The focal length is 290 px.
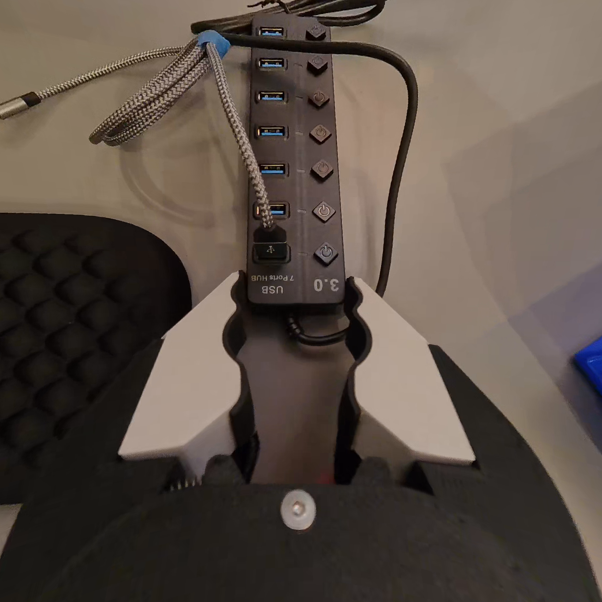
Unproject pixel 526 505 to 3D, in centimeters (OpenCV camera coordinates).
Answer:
(4.1, 3.8, 5.4)

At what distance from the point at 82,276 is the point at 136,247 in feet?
0.086

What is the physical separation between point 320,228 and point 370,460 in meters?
0.106

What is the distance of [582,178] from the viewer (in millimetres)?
179

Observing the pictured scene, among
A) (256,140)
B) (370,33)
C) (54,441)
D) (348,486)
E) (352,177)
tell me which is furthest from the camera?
(370,33)

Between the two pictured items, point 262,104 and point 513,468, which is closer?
point 513,468

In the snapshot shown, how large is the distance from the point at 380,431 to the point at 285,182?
122 millimetres

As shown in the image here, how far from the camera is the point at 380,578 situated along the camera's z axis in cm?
4.2

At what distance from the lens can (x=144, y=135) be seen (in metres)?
0.173

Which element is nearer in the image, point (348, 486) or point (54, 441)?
point (348, 486)

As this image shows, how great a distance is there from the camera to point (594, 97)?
0.640 feet

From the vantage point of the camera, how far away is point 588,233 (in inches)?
6.71

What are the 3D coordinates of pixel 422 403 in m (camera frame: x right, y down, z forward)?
(0.030, 0.026, 0.073)

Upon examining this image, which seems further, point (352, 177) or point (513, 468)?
point (352, 177)

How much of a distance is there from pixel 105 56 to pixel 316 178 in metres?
0.164

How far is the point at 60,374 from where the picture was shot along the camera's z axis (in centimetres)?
12.0

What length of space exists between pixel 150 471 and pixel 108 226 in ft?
0.412

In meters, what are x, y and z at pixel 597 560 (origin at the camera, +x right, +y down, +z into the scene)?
(0.129, 0.114, 0.129)

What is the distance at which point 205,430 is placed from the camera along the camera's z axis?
0.065 meters

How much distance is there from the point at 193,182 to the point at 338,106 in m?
0.101

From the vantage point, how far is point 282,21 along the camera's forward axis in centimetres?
17.1

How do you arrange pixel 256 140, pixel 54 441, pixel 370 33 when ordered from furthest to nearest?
pixel 370 33
pixel 256 140
pixel 54 441

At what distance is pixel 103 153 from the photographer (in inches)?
6.67
